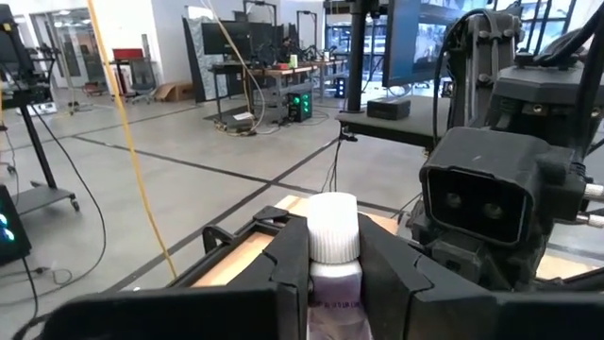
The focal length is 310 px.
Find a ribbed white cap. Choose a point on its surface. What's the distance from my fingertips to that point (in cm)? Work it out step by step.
Where the fingertips would meet: at (332, 226), depth ≈ 11.0 cm
Ribbed white cap: at (332, 220), depth ≈ 9.7 cm
Forward = object depth - fingertip depth = 9.7 - 11.0 = -1.3 cm
Right of the fingertips ≈ -0.1 cm
Down from the fingertips ≈ -0.4 cm
Distance = √(forward² + right² + down²) = √((-1.3)² + (-0.1)² + (-0.4)²) = 1.4 cm
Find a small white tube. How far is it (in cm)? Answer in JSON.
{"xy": [338, 322], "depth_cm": 9.7}
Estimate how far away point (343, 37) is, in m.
5.891
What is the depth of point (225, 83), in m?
5.312
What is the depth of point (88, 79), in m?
5.843
